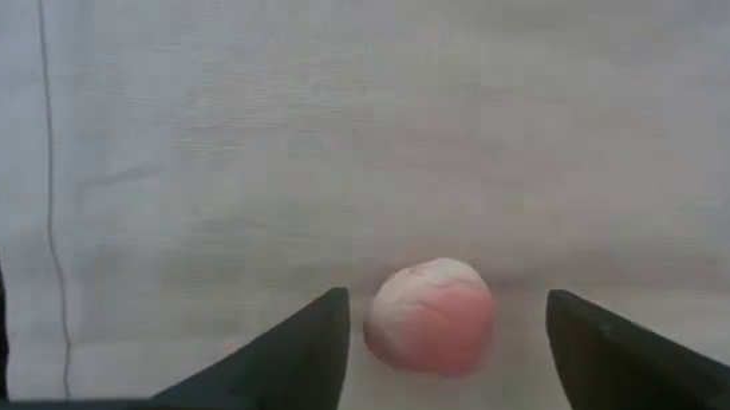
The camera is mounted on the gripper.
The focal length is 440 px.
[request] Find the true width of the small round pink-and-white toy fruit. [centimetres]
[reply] 2.9 centimetres
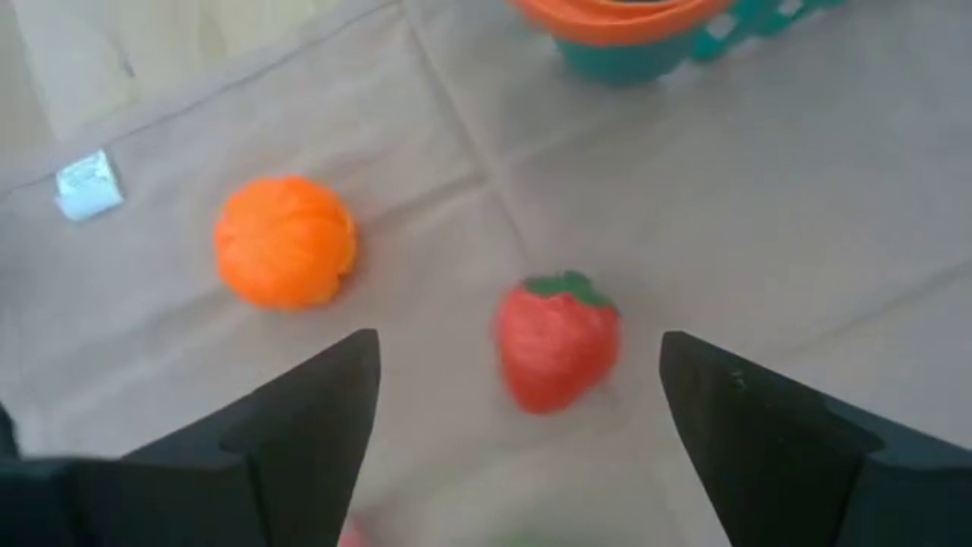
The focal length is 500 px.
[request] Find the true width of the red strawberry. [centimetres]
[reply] 4.0 centimetres
